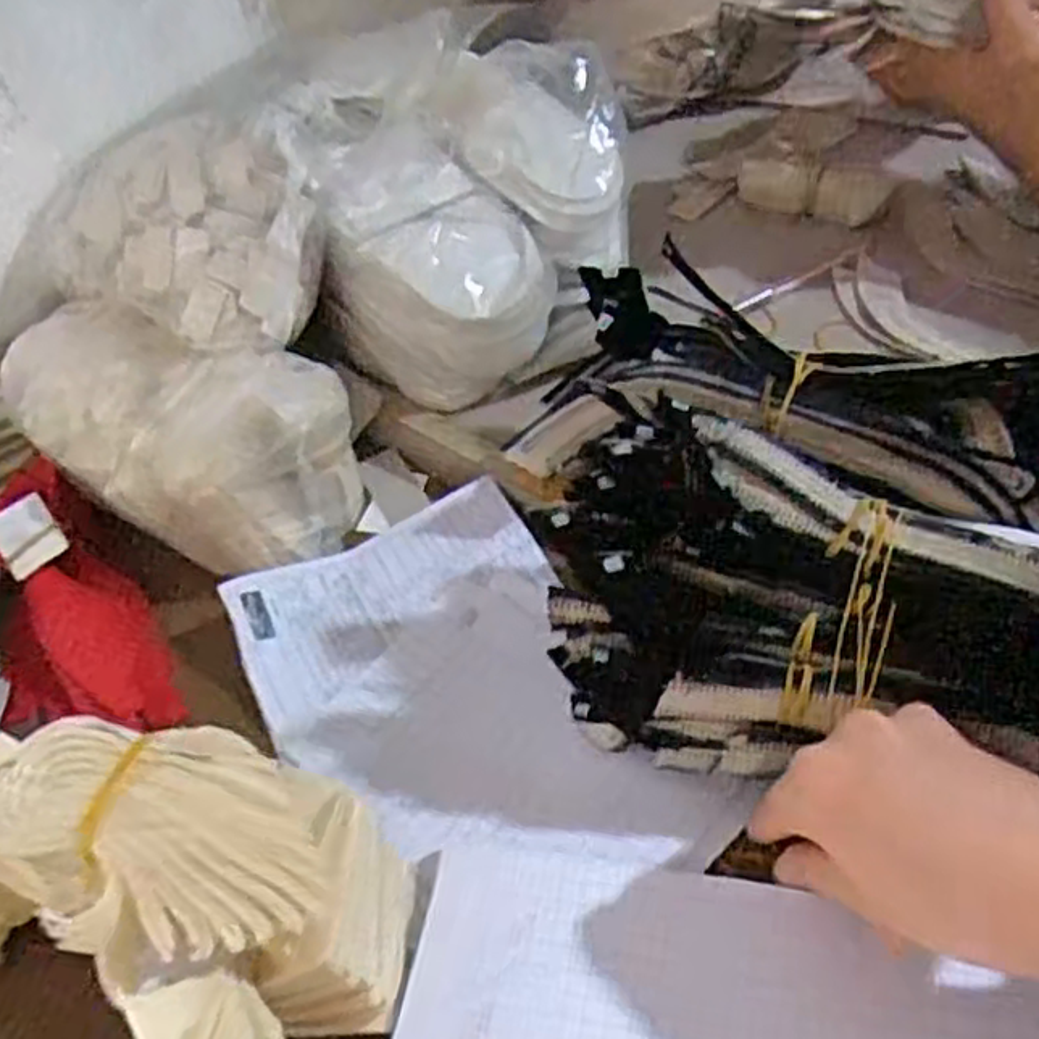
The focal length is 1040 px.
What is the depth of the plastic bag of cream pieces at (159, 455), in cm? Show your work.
Edges: (1, 393), (362, 487)
Physical size ~ 19.5 cm
Size in pixels = sqrt((362 - 1)**2 + (487 - 393)**2) = 373 px
Depth = focal length * physical size / size in pixels = 1040 * 19.5 / 373 = 54.4 cm
